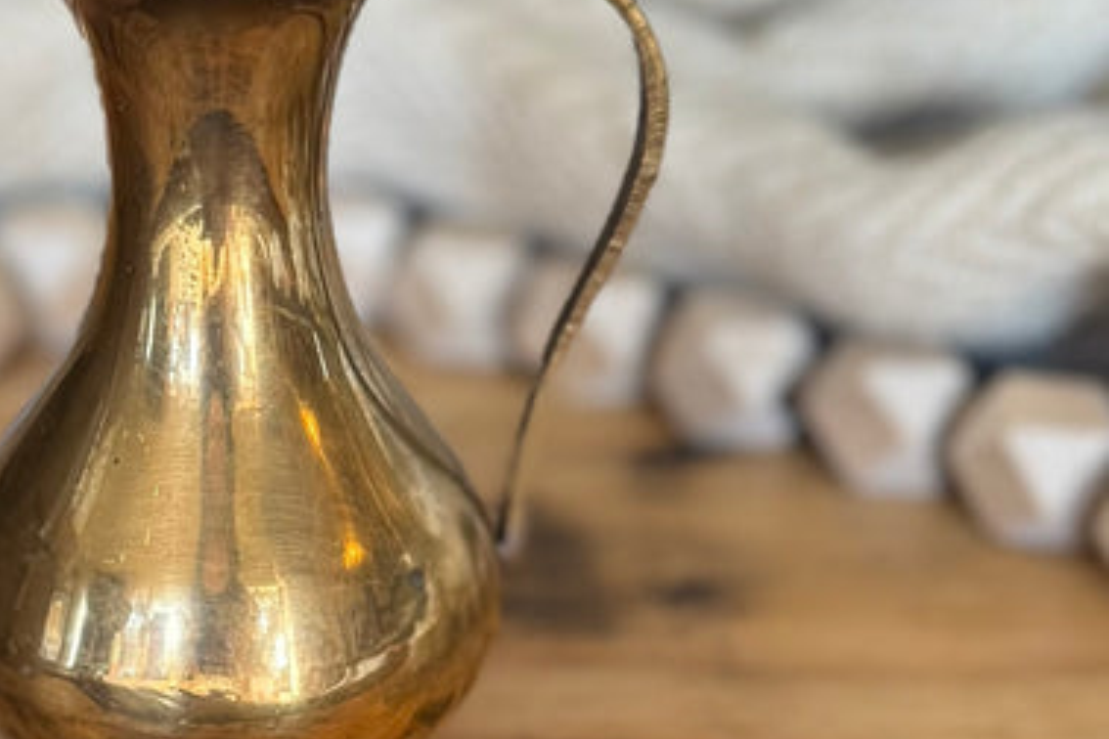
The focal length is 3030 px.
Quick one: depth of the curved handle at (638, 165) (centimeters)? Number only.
37.5
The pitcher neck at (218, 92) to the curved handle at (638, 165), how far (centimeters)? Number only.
5.5
